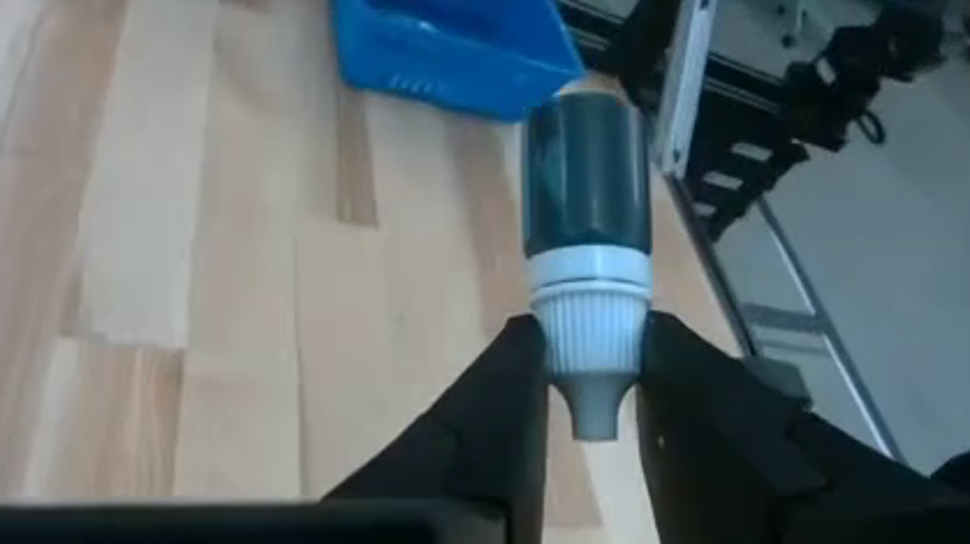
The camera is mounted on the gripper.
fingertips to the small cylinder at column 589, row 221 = 1.9 cm
